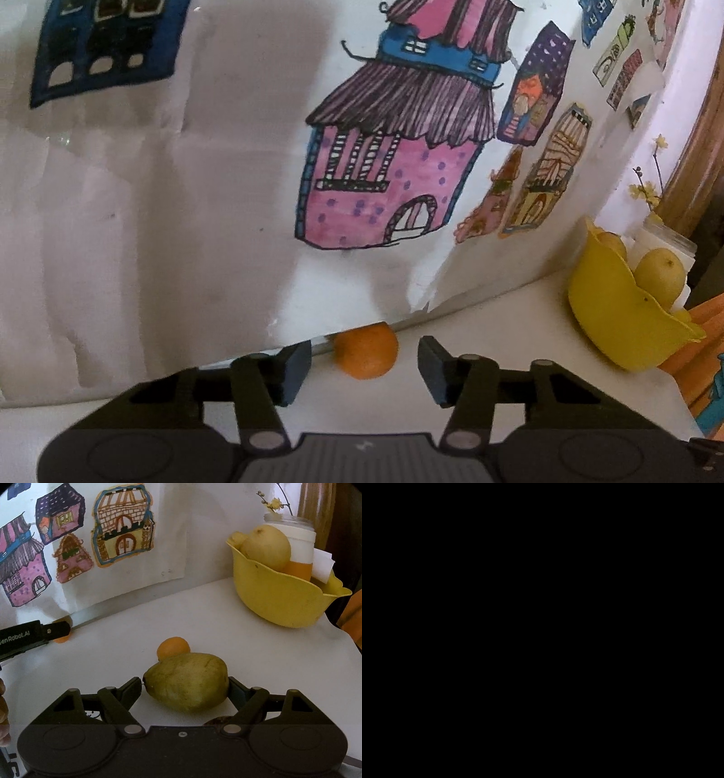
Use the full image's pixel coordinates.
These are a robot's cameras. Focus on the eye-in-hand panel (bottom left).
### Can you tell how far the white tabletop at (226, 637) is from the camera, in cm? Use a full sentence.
Measured from the camera, the white tabletop at (226, 637) is 21.7 centimetres away.

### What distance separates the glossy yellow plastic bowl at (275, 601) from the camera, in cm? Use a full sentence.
The glossy yellow plastic bowl at (275, 601) lies at roughly 19.0 centimetres from the camera.

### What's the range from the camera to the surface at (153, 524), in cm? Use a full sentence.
The depth of the surface at (153, 524) is 18.4 centimetres.

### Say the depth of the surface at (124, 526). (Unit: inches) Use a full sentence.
The camera sees the surface at (124, 526) at a depth of 6.5 inches.

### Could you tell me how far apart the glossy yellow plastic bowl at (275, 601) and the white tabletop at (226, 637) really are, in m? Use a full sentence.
Going straight from the glossy yellow plastic bowl at (275, 601) to the white tabletop at (226, 637) covers 0.082 metres.

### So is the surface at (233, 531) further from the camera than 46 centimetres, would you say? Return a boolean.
false

